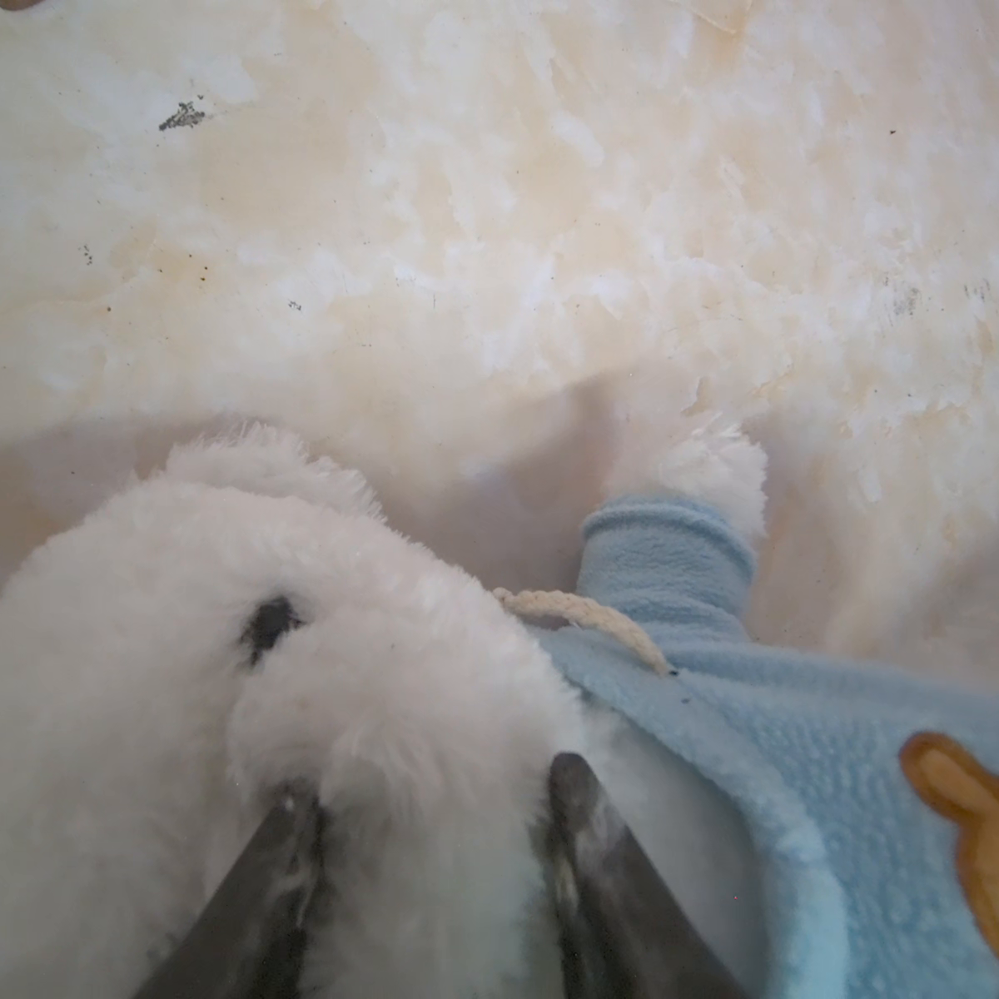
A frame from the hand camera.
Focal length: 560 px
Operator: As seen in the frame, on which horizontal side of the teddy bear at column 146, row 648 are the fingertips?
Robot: Right
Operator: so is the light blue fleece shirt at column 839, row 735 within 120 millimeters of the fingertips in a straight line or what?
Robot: Yes
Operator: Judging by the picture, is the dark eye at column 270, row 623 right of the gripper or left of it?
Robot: Left
